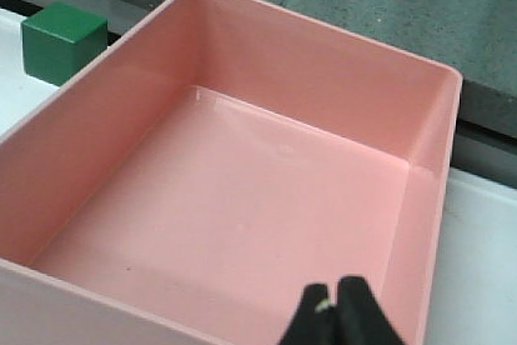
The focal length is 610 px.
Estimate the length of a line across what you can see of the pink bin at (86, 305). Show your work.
True size ≈ 23.8 cm
Opposite edges: (1, 138), (429, 289)
Apparent size = √((429 − 1)² + (289 − 138)²) = 454 px
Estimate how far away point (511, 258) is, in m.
0.508
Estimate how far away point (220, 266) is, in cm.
41.6
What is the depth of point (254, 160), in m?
0.509
